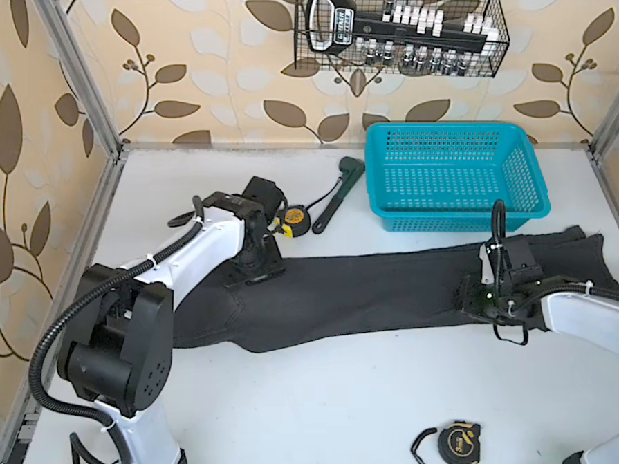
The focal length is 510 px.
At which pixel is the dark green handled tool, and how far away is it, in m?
(350, 168), 1.168 m
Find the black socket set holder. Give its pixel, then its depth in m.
(386, 35), 0.872 m
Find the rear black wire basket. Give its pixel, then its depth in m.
(362, 13), 0.859 m
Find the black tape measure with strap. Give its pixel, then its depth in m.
(460, 444), 0.785 m
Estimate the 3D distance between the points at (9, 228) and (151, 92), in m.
0.431
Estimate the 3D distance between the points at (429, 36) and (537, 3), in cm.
30.4
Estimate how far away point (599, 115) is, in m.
1.195
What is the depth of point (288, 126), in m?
1.224
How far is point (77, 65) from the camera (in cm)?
106.7
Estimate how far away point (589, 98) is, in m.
1.155
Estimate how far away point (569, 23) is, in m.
1.023
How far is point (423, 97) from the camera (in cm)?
115.8
